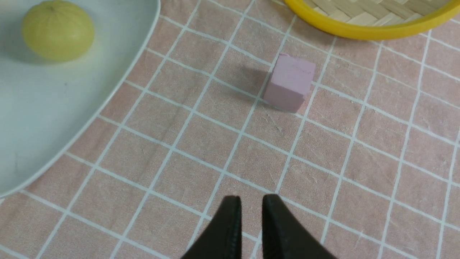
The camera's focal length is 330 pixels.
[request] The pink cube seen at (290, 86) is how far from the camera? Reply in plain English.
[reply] Measured from the camera, the pink cube seen at (290, 86) is 27.8 centimetres away.
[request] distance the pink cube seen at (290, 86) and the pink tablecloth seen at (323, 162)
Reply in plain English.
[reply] distance from the pink cube seen at (290, 86) to the pink tablecloth seen at (323, 162) is roughly 7.5 centimetres
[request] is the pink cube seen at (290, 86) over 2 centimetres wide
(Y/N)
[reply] Y.
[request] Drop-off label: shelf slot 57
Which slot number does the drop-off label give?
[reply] Slot 57
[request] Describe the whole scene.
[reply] A small pinkish-purple block sits on a pinkish surface with a grid of pale lines. To the left is part of a pale dish with a rounded yellow-green object in it, and at the top right is part of a woven item with a yellow rim. The dark tips of a gripper show at the bottom edge.
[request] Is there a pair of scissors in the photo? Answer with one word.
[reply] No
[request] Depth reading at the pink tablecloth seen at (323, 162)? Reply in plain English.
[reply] The estimated depth of the pink tablecloth seen at (323, 162) from the camera is 29.2 centimetres.
